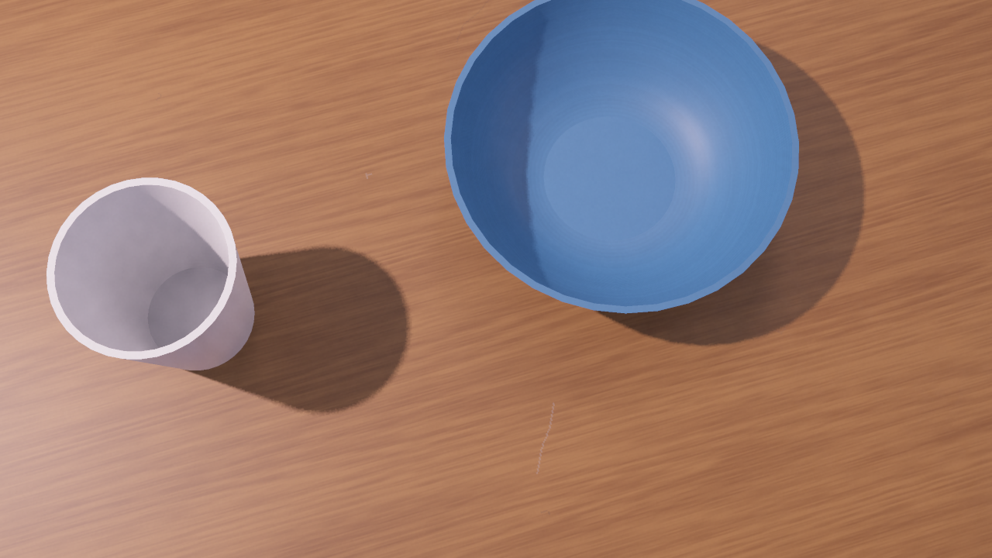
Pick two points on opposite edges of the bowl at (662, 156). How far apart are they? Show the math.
Real span ~ 15.5 cm
Opposite edges: (446, 156), (798, 156)
Apparent span = 798 - 446 = 352 px
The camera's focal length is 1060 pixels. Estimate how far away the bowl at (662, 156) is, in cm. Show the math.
Depth = focal length * real span / apparent span = 1060 * 15.5 / 352 = 46.7 cm
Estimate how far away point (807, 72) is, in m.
0.53
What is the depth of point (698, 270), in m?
0.47
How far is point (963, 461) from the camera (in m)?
0.48
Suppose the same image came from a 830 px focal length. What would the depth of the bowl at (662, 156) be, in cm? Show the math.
Depth = focal length * real span / apparent span = 830 * 15.5 / 352 = 36.5 cm
